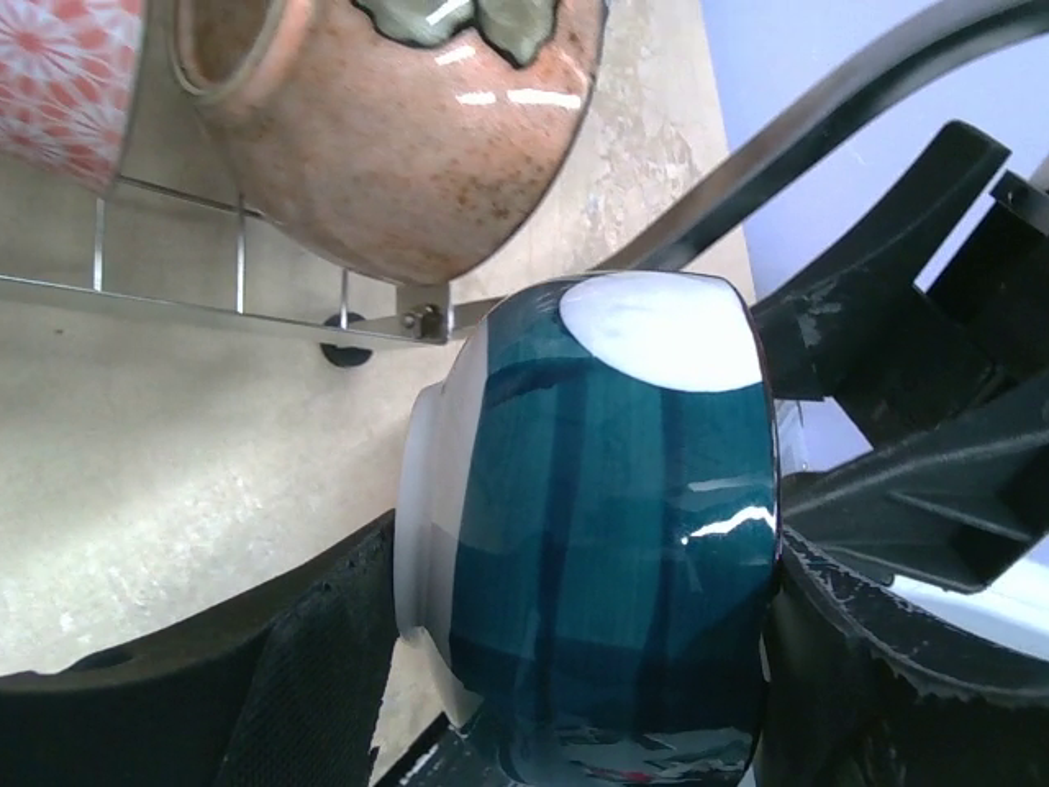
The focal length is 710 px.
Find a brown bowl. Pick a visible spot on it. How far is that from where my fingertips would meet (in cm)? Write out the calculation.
Where the fingertips would meet: at (580, 519), depth ≈ 14.8 cm
Brown bowl: at (390, 110), depth ≈ 15.9 cm
Ahead = object depth - fingertip depth = 15.9 - 14.8 = 1.1 cm
Right of the fingertips ≈ -4.4 cm
Down from the fingertips ≈ -9.1 cm
Distance = sqrt(ahead^2 + right^2 + down^2) = sqrt(1.1^2 + (-4.4)^2 + (-9.1)^2) = 10.2 cm
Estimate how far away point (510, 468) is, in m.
0.113
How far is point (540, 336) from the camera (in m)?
0.123
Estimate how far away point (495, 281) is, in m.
0.384
